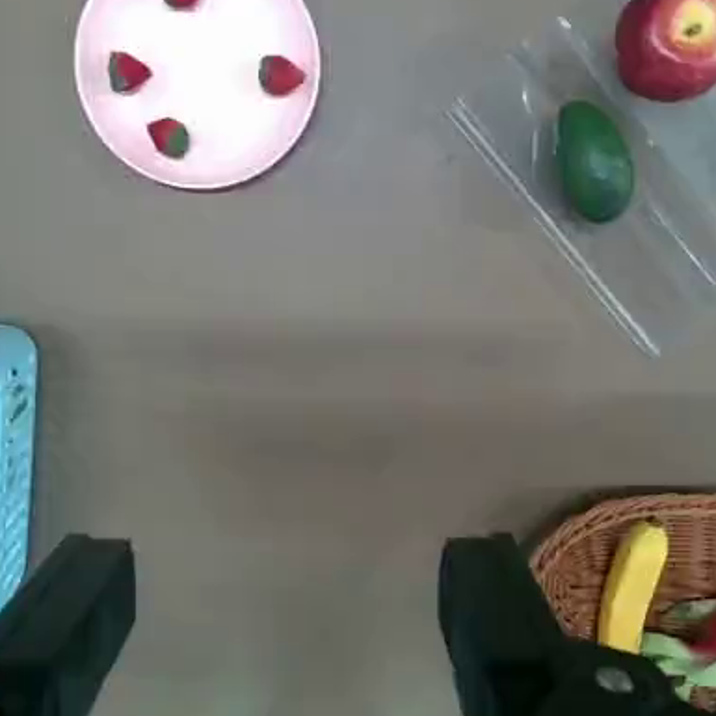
Q1. Treated as a south-up map, would the green avocado lie to the north of the red apple?
A1. yes

Q2. If a pan meant to centre the green avocado went the wrong way, which edge of the view would the green avocado drift toward, right or left?
A2. right

Q3. What sign is the red apple's horizontal offset from centre if rightward counts as positive, positive or negative?
A3. positive

